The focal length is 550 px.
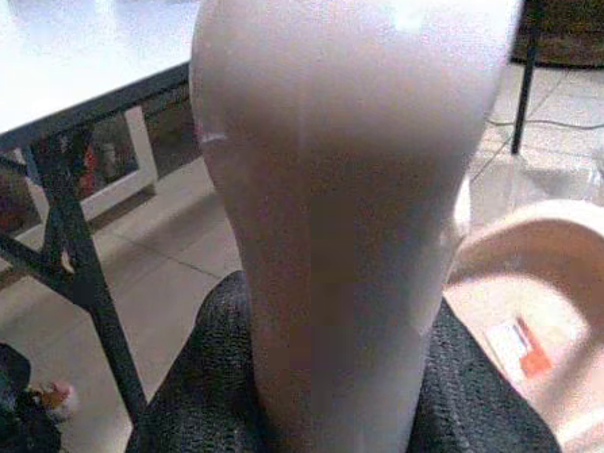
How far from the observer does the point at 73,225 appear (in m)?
0.510

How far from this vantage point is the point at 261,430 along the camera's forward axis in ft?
0.204

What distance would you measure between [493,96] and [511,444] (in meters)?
0.037

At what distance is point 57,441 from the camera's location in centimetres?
90.9

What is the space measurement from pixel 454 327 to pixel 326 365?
0.026m

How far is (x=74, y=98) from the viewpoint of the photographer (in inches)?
18.06

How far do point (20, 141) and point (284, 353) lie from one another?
42.9 centimetres

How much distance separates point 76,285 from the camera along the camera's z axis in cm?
57.6

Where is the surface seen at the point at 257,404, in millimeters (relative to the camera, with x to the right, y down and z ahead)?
(-5, 20, 62)

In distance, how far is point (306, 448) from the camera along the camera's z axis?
0.060m

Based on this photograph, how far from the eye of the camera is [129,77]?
1.623 ft

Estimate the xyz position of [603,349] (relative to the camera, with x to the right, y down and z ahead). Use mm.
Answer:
(304, 125, 566)

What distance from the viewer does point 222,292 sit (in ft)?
0.248

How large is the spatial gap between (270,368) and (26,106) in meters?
0.468

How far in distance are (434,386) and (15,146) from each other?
43.0 centimetres

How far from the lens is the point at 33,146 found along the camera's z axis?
1.439ft

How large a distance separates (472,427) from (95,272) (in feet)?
1.781

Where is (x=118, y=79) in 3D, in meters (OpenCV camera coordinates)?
(-0.164, -0.131, 0.493)
